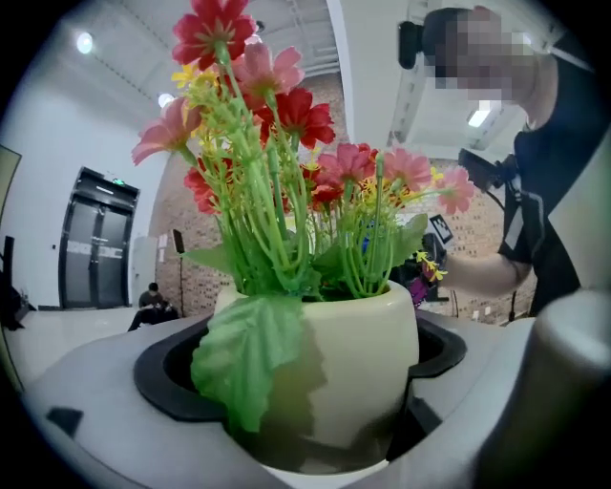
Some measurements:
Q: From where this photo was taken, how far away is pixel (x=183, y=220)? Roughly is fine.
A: about 233 cm
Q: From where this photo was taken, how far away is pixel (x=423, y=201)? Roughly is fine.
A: about 142 cm
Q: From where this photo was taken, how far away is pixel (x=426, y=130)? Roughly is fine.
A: about 119 cm
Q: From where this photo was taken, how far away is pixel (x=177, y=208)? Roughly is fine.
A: about 246 cm
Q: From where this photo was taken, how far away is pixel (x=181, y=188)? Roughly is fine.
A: about 254 cm
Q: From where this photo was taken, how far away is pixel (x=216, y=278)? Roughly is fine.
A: about 192 cm
